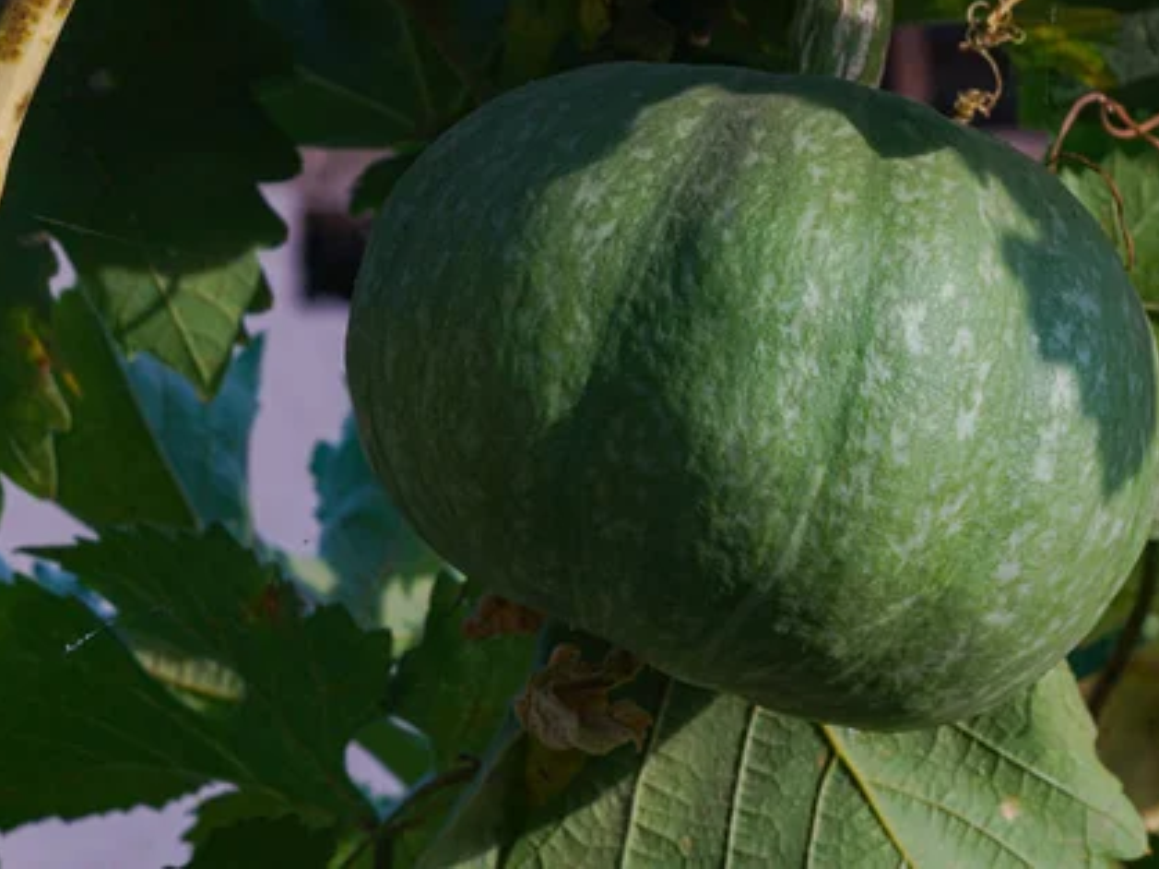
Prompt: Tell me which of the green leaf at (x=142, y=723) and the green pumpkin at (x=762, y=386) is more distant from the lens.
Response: the green leaf

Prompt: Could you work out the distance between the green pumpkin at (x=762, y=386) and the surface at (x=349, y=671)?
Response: 26.3 cm

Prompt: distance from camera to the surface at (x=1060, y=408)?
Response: 76.1 cm

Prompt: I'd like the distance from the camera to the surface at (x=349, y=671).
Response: 96.9 cm

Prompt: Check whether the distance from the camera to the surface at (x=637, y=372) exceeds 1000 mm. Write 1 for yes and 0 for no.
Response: 0

